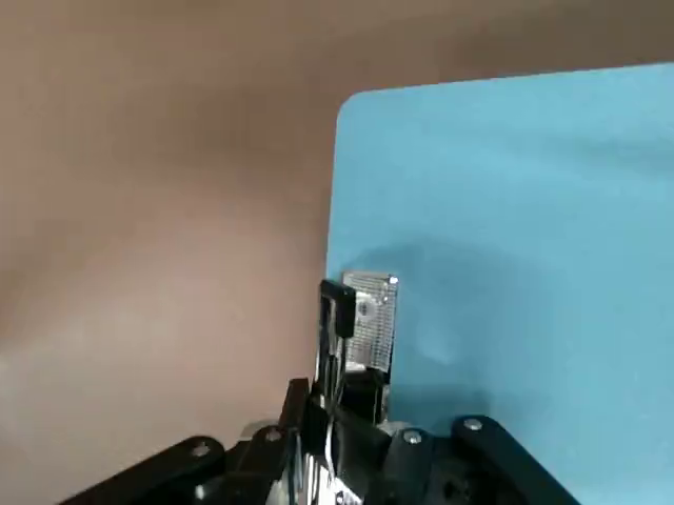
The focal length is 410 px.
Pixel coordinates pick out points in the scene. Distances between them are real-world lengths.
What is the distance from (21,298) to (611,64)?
0.369m

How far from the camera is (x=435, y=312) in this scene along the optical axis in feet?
0.472

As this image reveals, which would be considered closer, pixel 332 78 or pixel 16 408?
pixel 332 78

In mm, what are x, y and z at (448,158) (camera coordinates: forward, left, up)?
(140, -38, 33)

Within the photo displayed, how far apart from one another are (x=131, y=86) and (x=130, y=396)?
0.201 m

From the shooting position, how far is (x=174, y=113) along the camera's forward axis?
0.214 meters

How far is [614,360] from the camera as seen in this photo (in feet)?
0.427

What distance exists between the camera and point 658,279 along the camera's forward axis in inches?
4.98

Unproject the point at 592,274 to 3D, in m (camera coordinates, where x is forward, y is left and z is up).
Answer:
(0.133, -0.083, -0.006)

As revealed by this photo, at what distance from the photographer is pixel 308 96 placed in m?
0.191

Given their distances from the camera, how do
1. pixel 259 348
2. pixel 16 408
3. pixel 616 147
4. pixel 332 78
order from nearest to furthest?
pixel 616 147 < pixel 332 78 < pixel 259 348 < pixel 16 408

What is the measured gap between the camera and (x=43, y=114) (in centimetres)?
23.9

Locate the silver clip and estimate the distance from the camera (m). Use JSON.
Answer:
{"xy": [369, 315], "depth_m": 0.149}

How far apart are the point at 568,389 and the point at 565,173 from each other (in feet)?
0.232

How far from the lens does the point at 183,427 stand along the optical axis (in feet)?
0.891

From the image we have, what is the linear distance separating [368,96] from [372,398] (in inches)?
4.36

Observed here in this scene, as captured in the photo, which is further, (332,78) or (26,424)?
(26,424)

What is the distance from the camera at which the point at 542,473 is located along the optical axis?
3.59 inches
